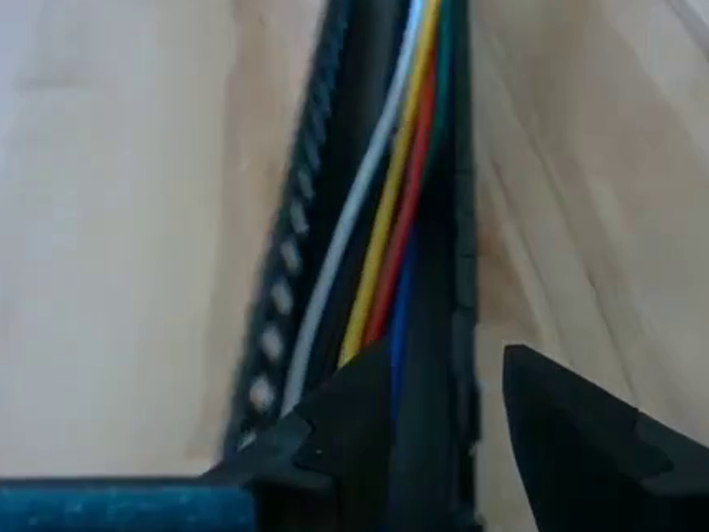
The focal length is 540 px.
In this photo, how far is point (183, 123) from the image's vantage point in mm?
228

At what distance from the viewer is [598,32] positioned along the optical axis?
25.4cm

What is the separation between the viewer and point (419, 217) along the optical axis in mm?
189

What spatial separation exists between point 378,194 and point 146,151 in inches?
3.79

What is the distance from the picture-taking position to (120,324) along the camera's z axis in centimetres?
17.7

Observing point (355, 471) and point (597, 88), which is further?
point (597, 88)

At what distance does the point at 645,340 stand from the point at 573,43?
15.7 centimetres

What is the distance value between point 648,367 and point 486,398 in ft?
0.174

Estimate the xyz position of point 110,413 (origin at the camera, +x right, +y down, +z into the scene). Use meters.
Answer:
(-0.070, 0.043, 0.161)

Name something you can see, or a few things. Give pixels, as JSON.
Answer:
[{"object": "cables", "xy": [390, 201]}]

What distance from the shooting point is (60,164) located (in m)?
0.217

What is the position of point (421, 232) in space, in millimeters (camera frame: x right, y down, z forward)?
(24, -12, 187)

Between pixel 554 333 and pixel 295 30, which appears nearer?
pixel 554 333

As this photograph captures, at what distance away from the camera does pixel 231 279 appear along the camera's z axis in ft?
0.604

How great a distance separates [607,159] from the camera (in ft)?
0.680

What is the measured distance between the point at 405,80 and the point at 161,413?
0.144 m

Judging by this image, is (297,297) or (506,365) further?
(297,297)

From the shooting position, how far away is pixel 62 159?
0.718 feet
